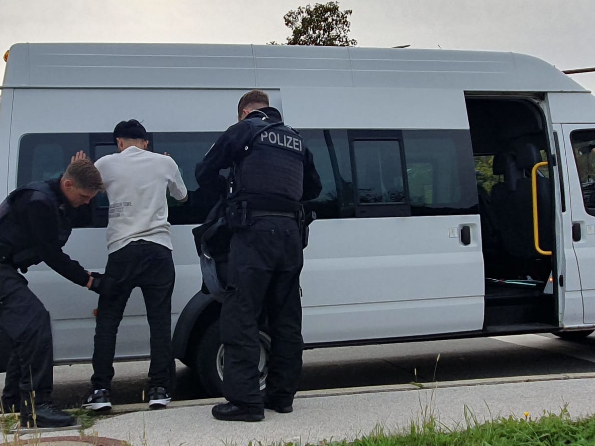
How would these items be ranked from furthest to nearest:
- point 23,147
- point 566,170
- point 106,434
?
point 566,170, point 23,147, point 106,434

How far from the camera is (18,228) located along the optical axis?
4.52 m

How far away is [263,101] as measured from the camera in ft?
15.6

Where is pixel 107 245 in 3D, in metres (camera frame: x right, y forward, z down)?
(-1.34, 5.06, 0.16)

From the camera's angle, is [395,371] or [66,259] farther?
[395,371]

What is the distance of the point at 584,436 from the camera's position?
3.85 metres

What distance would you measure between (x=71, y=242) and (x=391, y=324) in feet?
8.32

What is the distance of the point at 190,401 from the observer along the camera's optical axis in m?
5.06

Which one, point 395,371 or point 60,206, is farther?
point 395,371

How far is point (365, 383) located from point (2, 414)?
3188mm

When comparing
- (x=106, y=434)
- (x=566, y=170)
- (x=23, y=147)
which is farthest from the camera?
(x=566, y=170)

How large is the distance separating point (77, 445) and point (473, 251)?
3.51 metres

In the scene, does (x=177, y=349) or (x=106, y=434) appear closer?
(x=106, y=434)

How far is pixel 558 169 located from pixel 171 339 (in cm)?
370

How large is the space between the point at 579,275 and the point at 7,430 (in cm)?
469

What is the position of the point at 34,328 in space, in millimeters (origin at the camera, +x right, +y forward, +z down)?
(-1634, 4426, 657)

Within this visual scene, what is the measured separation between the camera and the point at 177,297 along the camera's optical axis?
208 inches

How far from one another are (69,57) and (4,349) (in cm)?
215

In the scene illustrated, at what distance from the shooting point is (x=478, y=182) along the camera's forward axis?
6852mm

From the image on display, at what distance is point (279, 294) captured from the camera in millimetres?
4623

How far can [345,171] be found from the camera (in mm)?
5720

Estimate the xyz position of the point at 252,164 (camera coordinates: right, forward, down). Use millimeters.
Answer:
(-284, 4493, -360)

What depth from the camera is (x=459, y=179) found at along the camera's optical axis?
239 inches
